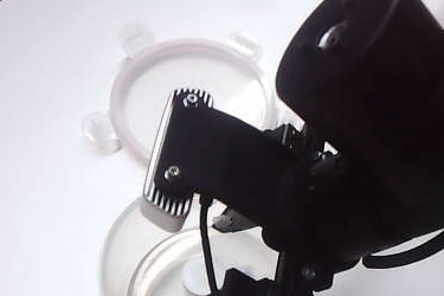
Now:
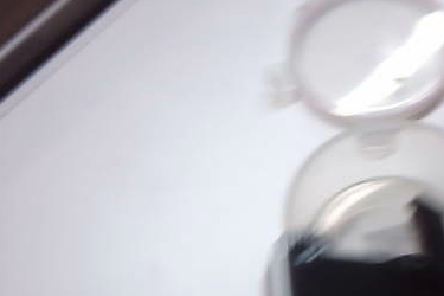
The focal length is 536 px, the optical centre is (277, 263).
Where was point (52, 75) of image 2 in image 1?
out of view
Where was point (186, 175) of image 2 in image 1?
out of view
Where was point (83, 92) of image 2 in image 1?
out of view
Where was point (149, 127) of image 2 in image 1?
out of view
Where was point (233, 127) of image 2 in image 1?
[50, 173]
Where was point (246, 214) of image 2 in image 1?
[63, 264]
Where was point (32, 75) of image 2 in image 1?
out of view
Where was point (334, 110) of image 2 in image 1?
hidden
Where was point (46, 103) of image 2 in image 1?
out of view
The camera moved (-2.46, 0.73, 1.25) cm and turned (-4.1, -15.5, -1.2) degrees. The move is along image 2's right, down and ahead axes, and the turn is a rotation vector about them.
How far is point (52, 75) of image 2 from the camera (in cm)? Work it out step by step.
Same point in image 1: out of view, so can't triangulate
Depth ~ 55.3 cm
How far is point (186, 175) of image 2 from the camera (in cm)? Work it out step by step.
Same point in image 1: out of view, so can't triangulate
Depth ~ 49.5 cm
